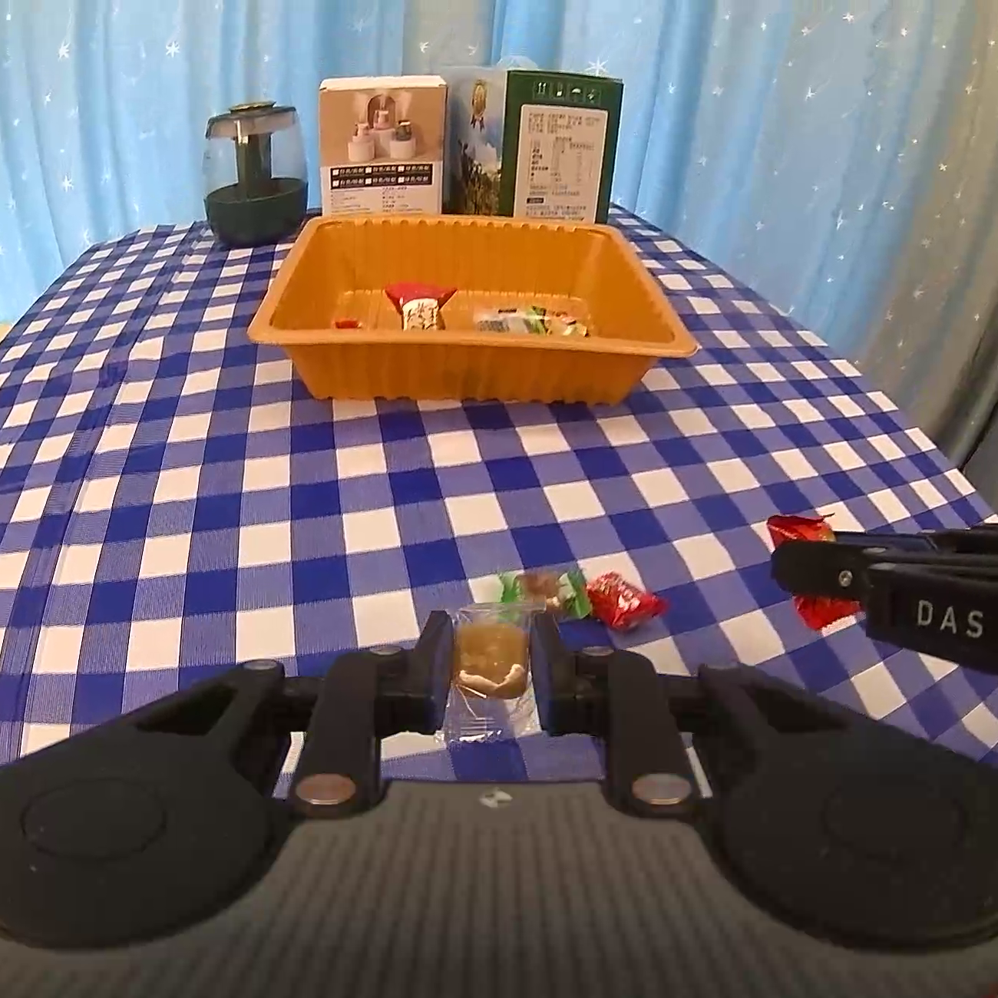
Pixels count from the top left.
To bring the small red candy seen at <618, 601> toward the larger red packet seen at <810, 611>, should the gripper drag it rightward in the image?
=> Yes
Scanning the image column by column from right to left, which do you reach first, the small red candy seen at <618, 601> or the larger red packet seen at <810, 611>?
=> The larger red packet
